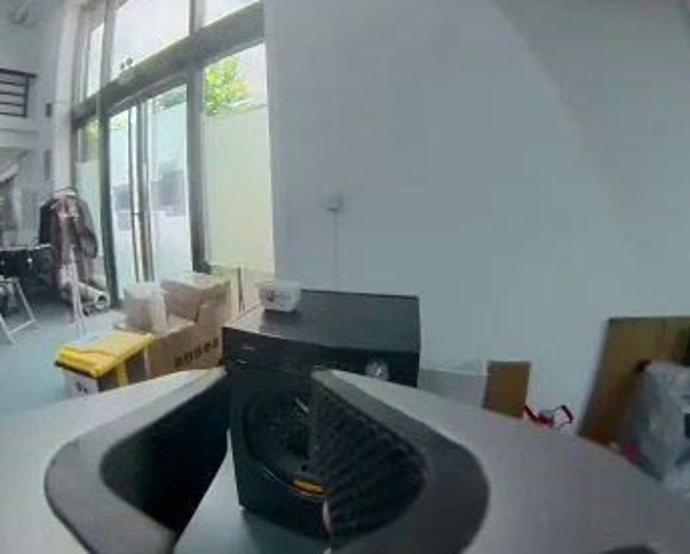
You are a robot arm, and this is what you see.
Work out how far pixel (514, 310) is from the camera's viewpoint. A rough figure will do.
141 centimeters
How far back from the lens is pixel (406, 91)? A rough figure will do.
132 centimeters
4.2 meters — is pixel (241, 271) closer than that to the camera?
Yes
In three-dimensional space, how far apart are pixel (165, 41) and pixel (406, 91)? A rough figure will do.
264 centimeters
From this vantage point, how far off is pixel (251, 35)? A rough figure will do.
175 centimeters
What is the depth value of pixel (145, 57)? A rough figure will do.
215 centimeters
